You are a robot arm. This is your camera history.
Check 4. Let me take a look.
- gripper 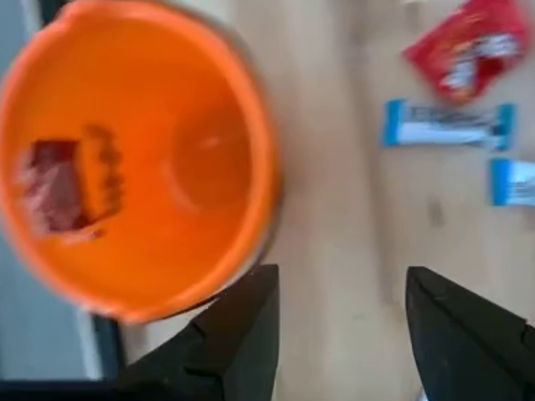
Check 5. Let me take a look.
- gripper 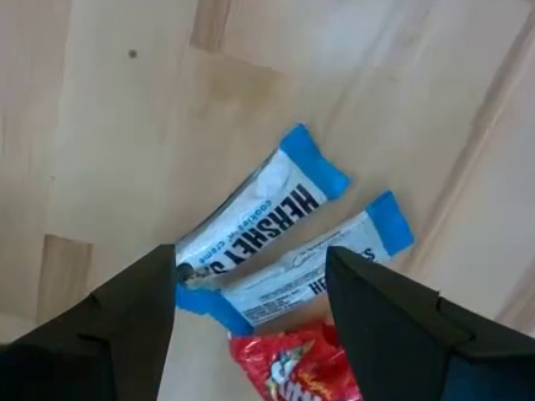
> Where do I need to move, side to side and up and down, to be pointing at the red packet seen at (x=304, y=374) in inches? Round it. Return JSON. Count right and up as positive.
{"right_in": 1, "up_in": -3}
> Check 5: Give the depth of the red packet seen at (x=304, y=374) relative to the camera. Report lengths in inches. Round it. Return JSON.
{"estimate_in": 7}
